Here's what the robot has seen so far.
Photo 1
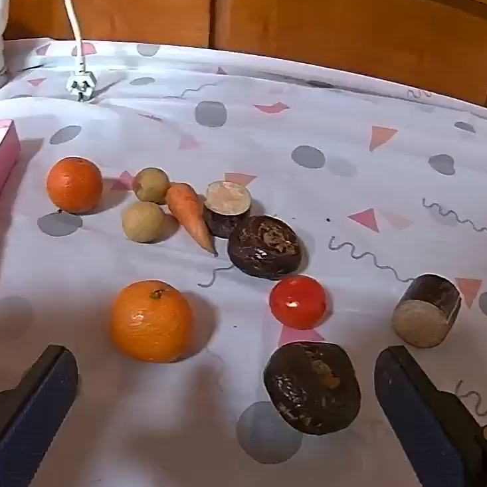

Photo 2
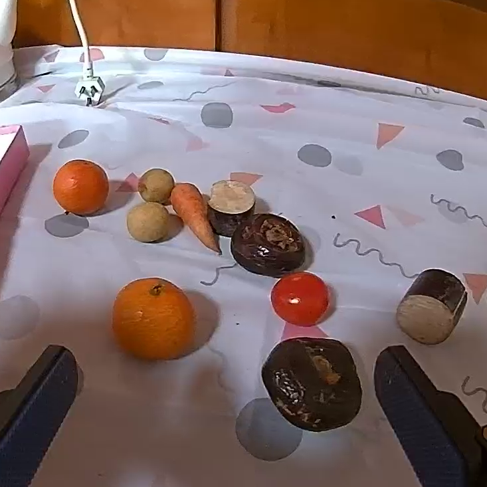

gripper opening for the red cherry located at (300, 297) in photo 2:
1.3 inches
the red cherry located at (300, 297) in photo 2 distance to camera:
8.1 inches
